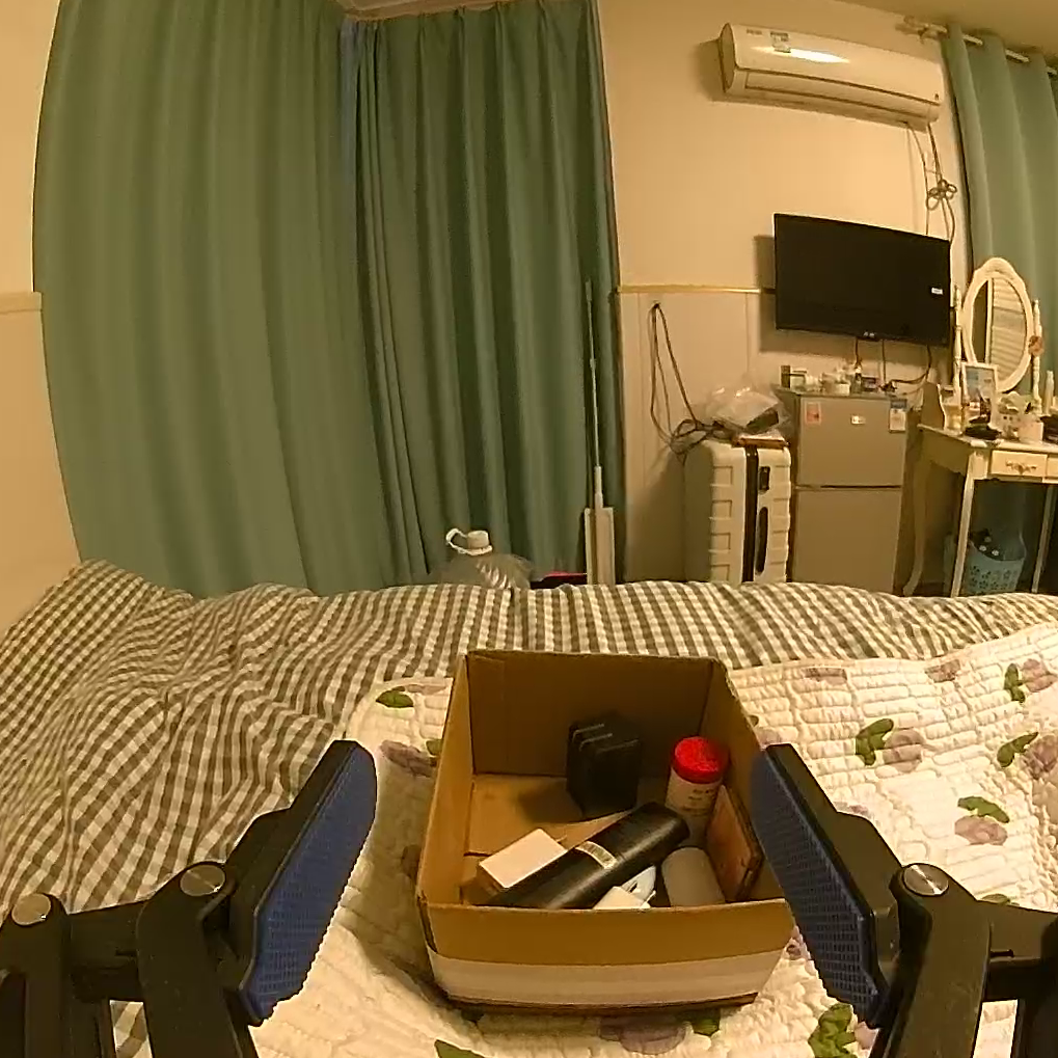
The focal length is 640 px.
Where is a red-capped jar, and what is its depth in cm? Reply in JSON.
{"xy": [697, 774], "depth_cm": 38.0}
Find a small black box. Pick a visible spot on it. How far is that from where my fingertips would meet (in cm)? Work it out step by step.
Where the fingertips would meet: at (557, 753), depth ≈ 13.1 cm
Small black box: at (604, 763), depth ≈ 42.0 cm
Ahead = object depth − fingertip depth = 42.0 − 13.1 = 28.9 cm
Right of the fingertips ≈ 3.1 cm
Down from the fingertips ≈ 8.5 cm
Total distance = √(ahead² + right² + down²) = √(28.9² + 3.1² + 8.5²) = 30.3 cm
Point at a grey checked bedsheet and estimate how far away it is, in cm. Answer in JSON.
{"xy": [64, 727], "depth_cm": 43.6}
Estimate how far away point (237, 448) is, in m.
1.307
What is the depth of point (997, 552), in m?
1.902
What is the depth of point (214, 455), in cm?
123.7
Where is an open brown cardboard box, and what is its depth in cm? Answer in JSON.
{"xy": [604, 934], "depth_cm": 25.3}
